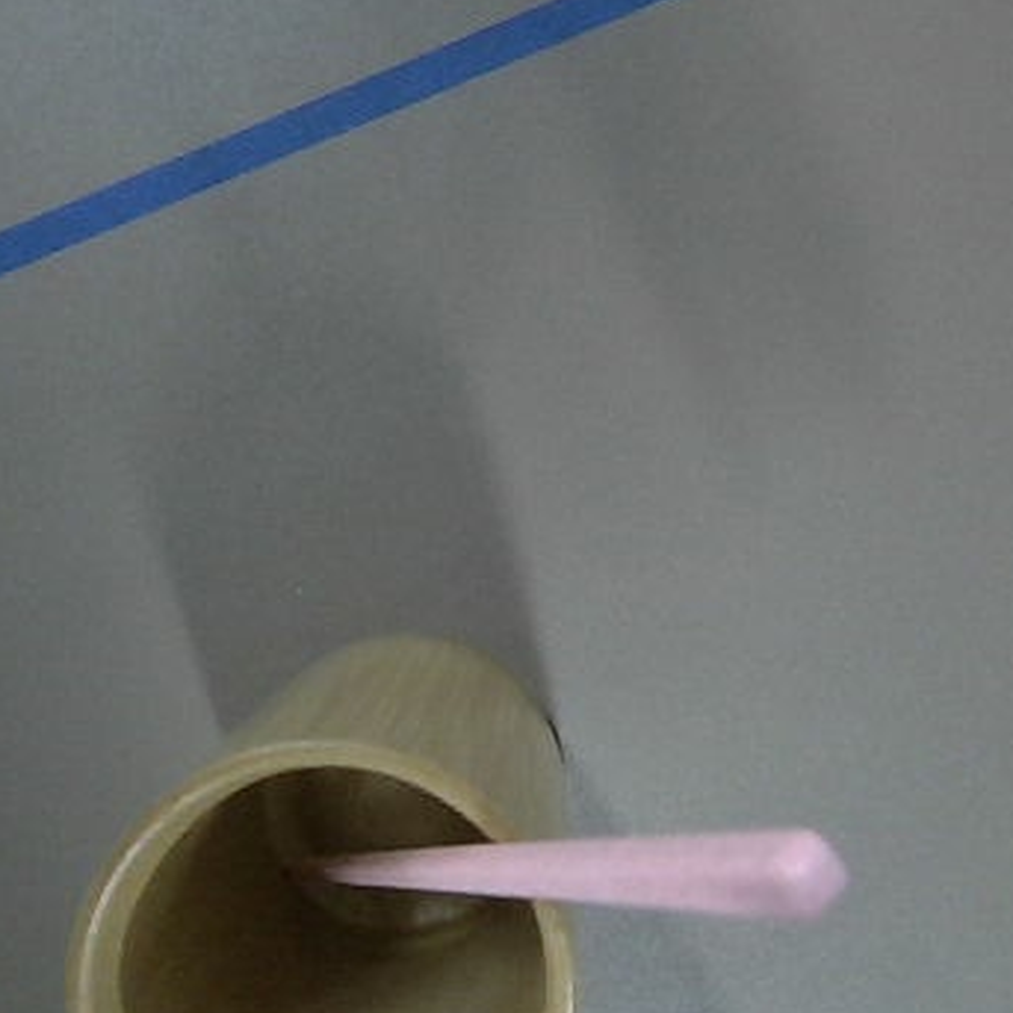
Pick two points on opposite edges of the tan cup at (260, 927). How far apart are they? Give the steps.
Real span ≈ 8.0 cm
Edge pixels: (78, 927), (568, 927)
Apparent span = 568 − 78 = 490 px
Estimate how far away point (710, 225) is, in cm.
33.8
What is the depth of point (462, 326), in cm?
34.2
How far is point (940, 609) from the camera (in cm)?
34.1
